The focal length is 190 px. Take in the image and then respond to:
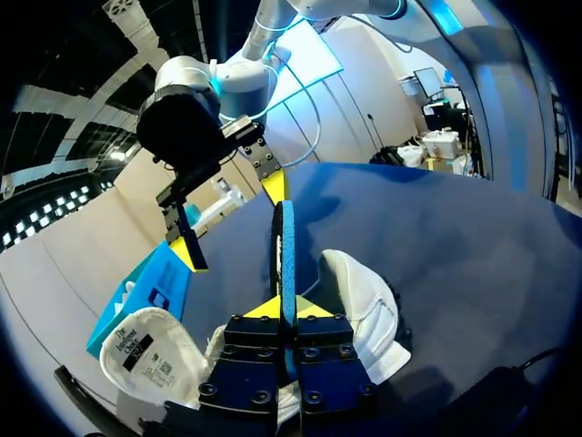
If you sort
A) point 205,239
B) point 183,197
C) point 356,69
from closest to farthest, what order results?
1. point 183,197
2. point 205,239
3. point 356,69

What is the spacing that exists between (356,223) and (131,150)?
264.8 centimetres

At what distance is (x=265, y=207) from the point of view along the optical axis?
2.251 feet

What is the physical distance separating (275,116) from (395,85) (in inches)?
67.99

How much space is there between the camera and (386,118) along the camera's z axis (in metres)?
1.99

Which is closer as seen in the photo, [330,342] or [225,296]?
[330,342]

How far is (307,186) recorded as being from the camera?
0.62 meters

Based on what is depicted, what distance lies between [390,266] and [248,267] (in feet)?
0.96

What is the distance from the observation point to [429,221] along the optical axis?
228mm

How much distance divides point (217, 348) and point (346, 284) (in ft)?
0.34

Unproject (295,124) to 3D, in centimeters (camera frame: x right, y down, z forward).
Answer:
(6.0, -105.5, 187.0)

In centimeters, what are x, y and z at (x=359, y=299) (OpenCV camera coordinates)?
(4.0, 4.3, 9.8)

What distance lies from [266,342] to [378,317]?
0.07 m

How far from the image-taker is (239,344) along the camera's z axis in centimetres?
7.0

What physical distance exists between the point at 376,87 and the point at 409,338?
105.24 inches

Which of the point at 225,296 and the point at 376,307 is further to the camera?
the point at 225,296

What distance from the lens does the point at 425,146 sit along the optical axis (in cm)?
175.4

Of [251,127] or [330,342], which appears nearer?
[330,342]

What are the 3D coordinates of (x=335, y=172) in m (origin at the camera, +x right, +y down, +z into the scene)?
(0.147, -0.162, 0.594)

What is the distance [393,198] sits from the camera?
32.4cm

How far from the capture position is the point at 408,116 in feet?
6.59

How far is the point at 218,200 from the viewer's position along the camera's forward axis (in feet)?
6.21

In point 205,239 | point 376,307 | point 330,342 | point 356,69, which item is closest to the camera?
point 330,342
